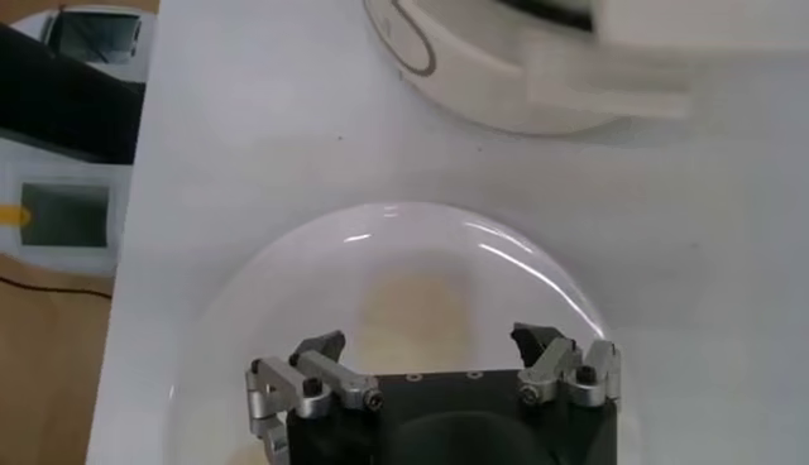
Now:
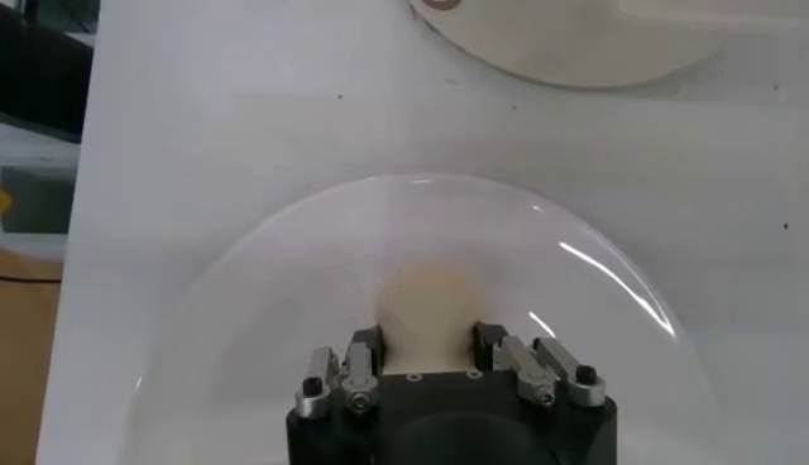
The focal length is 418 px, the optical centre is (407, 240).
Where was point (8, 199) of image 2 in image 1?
[28, 213]
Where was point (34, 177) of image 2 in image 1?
[54, 193]
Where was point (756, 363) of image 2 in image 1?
[669, 358]
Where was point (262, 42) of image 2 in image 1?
[278, 95]
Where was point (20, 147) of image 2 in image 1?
[43, 166]
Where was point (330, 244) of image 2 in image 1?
[329, 257]
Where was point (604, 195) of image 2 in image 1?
[550, 221]
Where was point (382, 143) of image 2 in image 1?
[372, 177]
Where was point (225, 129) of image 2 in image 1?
[247, 164]
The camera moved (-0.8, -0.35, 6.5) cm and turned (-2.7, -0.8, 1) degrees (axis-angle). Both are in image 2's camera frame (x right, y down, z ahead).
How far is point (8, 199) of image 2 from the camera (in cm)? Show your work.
Match in image 1: (28, 213)
Lens distortion: small
With the camera's turn undone = (28, 213) rotated by (2.7, 0.8, -1) degrees = (37, 200)
Disparity in x = 37 - 8 = 29 px
Pixels from centre = 37 - 407 = -370 px
Depth = (focal length · move right - pixels from centre · move ahead) / disparity = (418 · (-0.8) - (-370) · 6.5) / 29 = (-334.4 - (-2405)) / 29 = 2070.6 / 29 = 71.4 cm
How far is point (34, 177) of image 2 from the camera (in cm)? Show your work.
Match in image 1: (54, 193)
Lens distortion: small
With the camera's turn undone = (54, 193) rotated by (2.7, 0.8, -1) degrees = (61, 180)
Disparity in x = 61 - 34 = 27 px
Pixels from centre = 61 - 407 = -346 px
Depth = (focal length · move right - pixels from centre · move ahead) / disparity = (418 · (-0.8) - (-346) · 6.5) / 27 = (-334.4 - (-2249)) / 27 = 1914.6 / 27 = 70.9 cm
